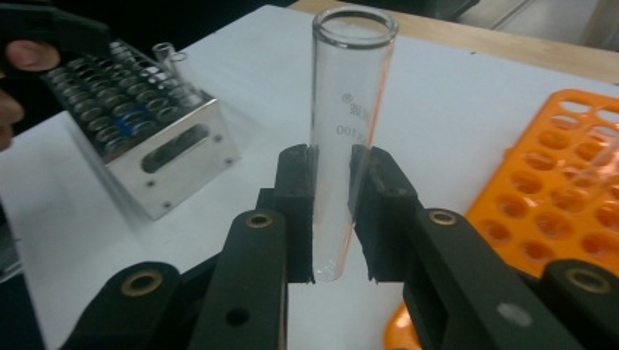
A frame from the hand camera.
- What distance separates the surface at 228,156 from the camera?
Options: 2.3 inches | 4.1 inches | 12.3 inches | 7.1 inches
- 12.3 inches
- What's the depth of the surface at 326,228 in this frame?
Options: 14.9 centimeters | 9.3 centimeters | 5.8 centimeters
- 9.3 centimeters
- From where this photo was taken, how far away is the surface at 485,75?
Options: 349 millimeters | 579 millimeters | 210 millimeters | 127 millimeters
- 349 millimeters
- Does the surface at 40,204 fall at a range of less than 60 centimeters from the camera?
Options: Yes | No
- Yes
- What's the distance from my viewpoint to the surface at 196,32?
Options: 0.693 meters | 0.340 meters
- 0.693 meters
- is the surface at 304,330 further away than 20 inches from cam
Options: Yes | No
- No
